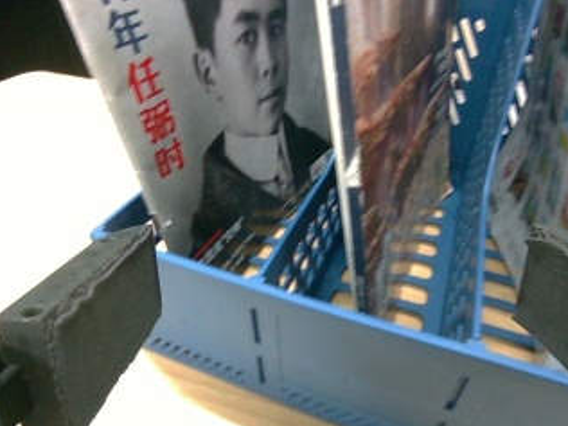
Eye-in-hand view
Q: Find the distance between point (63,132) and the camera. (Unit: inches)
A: It's about 17.9 in away.
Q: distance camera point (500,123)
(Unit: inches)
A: Roughly 7.8 in.
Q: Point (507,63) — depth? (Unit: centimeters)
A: Close to 23.6 cm.
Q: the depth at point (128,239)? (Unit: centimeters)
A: Maybe 8.2 cm.
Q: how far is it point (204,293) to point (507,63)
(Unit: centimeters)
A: Estimated: 22.6 cm.
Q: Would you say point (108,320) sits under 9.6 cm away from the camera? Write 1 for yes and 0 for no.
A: 1
